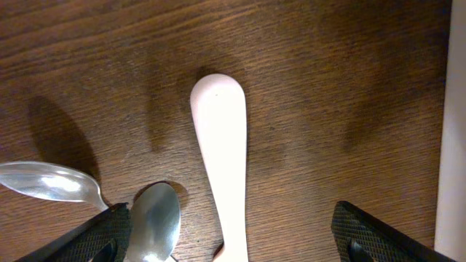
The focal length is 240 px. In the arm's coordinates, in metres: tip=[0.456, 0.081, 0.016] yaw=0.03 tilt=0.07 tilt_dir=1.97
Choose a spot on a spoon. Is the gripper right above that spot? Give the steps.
Spoon: at (47, 181)
Where the gripper would land: (232, 186)
Offset right in the picture: about -0.082 m
Offset up in the picture: about 0.006 m
Picture right, in the arm's axes = (cos(yaw), sin(yaw)) = (cos(0.03), sin(0.03)) = (1.000, 0.030)
Picture up, in the arm's axes = (-sin(yaw), cos(yaw)) = (-0.030, 1.000)
Move = offset right * picture right + offset up * picture up = -0.082 * (1.000, 0.030) + 0.006 * (-0.030, 1.000) = (-0.082, 0.004) m
New position = tip + move = (0.456, 0.081) + (-0.082, 0.004) = (0.374, 0.085) m
Length of the move = sqrt((-0.082)^2 + 0.004^2) = 0.082 m
Lined up (within 0.02 m)? 0.082 >= 0.02, so no
